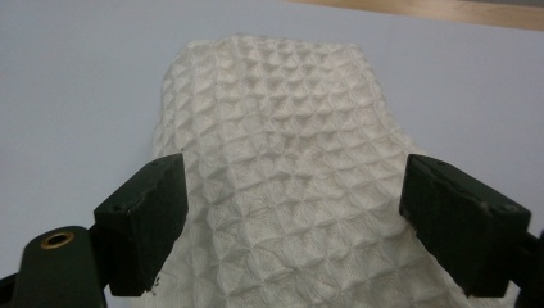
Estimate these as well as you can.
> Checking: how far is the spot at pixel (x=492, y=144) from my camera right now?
About 0.152 m.
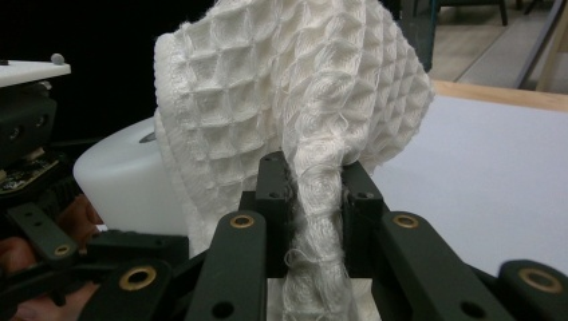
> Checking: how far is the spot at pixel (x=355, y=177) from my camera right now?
About 0.087 m.
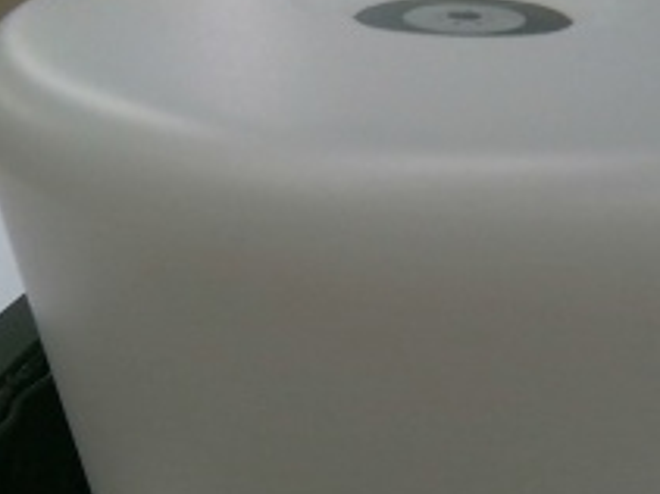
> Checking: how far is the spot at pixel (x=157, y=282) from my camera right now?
About 0.051 m.
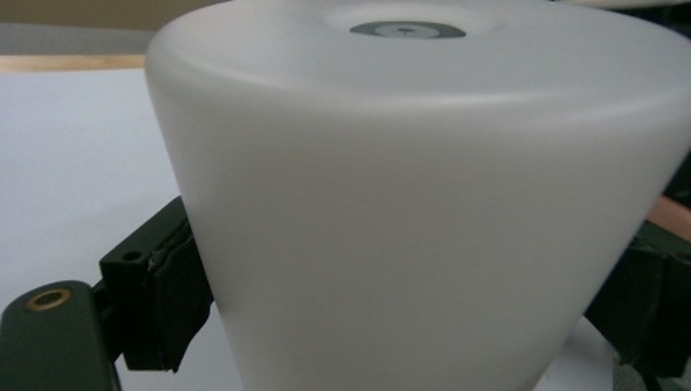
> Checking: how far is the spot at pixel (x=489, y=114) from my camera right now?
About 0.042 m.
